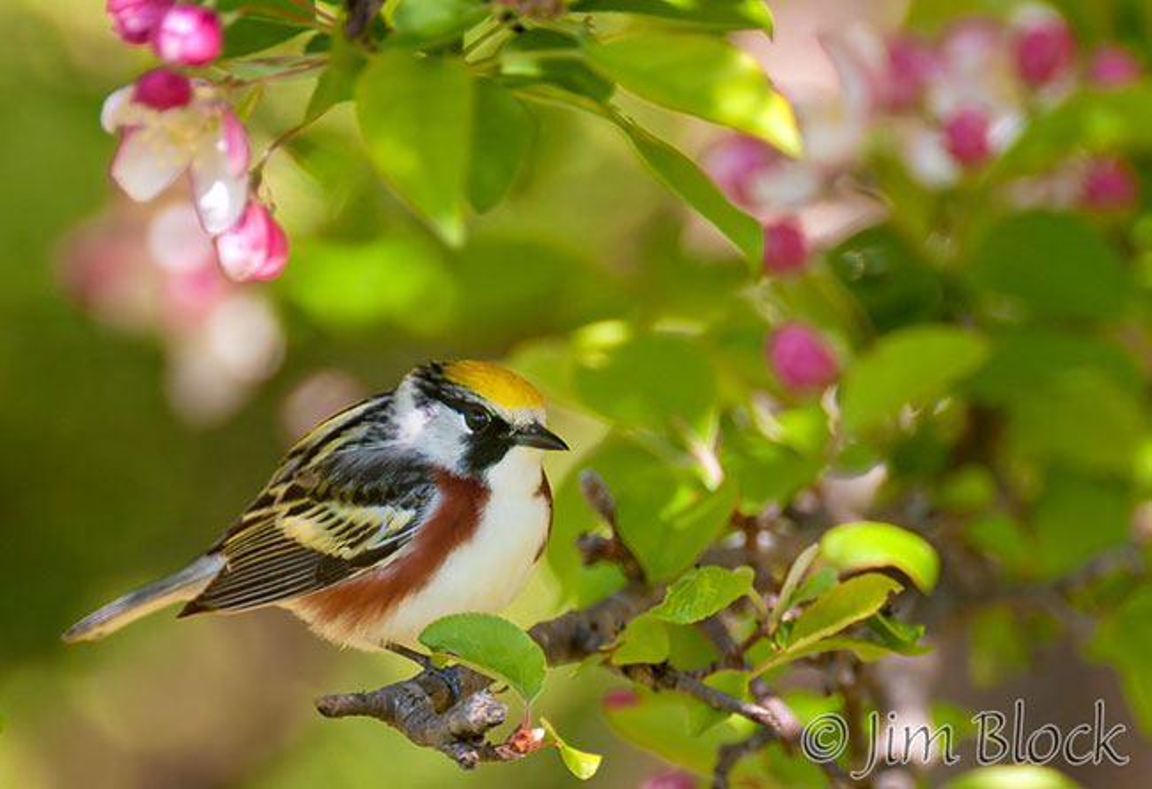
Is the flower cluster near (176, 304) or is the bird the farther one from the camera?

The flower cluster is the farther one.

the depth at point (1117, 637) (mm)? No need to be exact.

It's about 468 mm away.

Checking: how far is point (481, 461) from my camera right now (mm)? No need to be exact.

Approximately 392 mm.

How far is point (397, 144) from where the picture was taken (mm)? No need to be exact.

It's roughly 330 mm from the lens.

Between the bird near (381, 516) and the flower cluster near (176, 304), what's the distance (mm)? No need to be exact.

224 mm or so.

